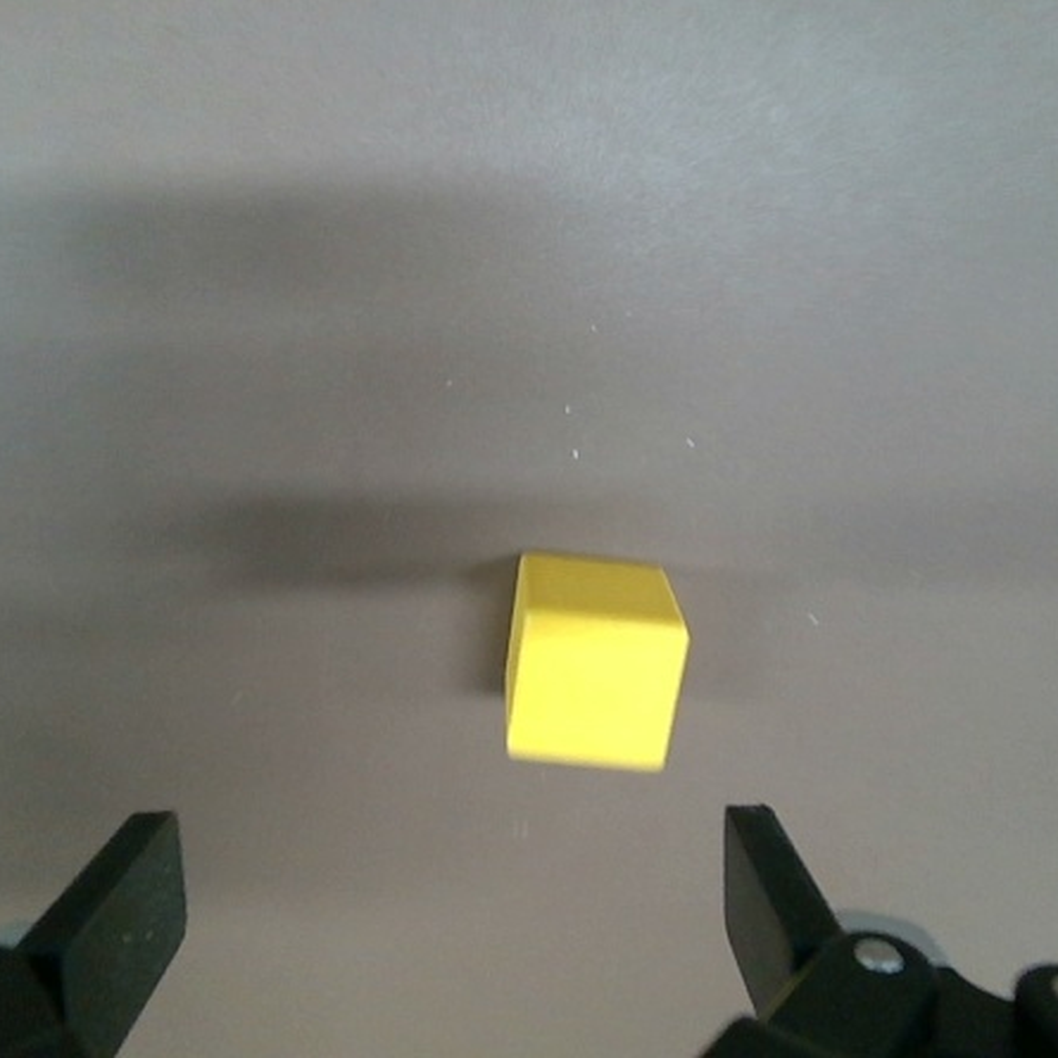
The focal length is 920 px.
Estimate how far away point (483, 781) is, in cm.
34.0
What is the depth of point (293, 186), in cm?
28.0
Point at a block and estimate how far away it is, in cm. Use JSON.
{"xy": [600, 635], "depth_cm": 26.7}
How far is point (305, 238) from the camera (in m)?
0.28
